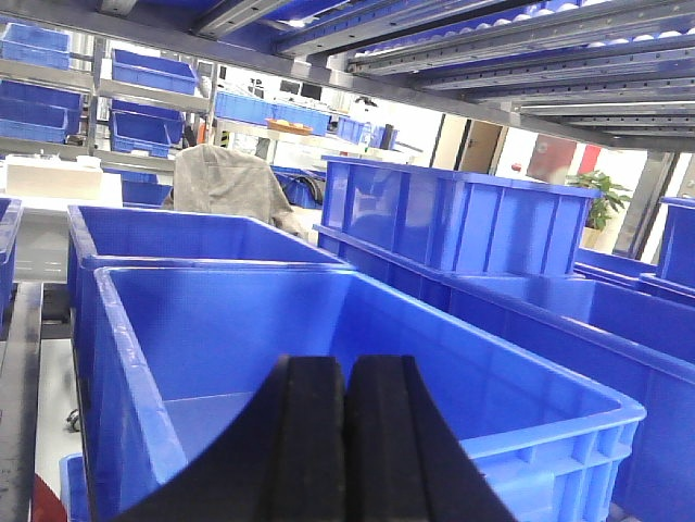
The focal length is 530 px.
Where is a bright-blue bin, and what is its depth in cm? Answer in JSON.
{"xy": [450, 220], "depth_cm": 83.3}
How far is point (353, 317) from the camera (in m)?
0.700
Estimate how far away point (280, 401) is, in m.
0.099
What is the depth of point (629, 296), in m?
0.950
